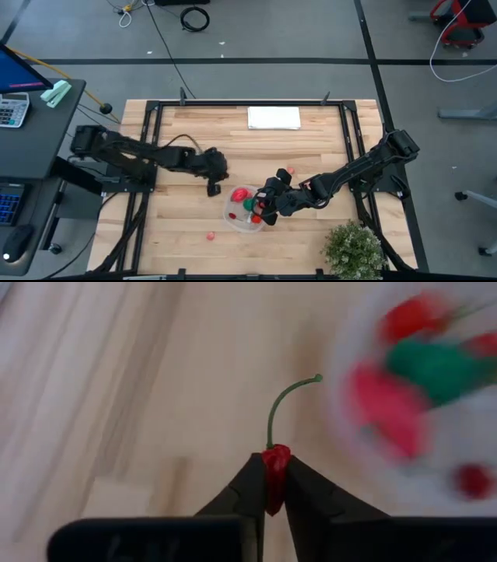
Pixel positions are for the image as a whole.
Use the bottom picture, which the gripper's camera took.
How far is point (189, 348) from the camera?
0.665 ft

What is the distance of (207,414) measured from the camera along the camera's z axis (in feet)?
0.618

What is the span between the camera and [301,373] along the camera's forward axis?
0.201 m

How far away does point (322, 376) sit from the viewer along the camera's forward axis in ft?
0.661

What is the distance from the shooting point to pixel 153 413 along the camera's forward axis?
0.187 metres

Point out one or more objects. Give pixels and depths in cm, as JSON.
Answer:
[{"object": "thin green stem", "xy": [276, 403], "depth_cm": 19.3}, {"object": "stemmed toy", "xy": [275, 476], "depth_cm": 9.4}]

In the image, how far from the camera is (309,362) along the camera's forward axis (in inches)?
8.05

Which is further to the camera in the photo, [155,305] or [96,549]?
[155,305]

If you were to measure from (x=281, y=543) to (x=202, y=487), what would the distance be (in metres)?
0.065

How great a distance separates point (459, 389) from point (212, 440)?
0.168m

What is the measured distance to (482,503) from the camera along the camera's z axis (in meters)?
0.179

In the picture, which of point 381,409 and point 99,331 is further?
point 99,331

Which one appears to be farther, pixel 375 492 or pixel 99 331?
pixel 99 331

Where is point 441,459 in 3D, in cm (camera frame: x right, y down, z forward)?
(14.3, 2.6, 18.6)

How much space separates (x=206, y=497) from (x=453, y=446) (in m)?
0.189

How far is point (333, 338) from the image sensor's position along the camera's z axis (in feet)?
0.695

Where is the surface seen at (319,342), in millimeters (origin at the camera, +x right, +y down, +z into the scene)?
(58, -68, 210)

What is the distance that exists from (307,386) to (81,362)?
0.178 meters
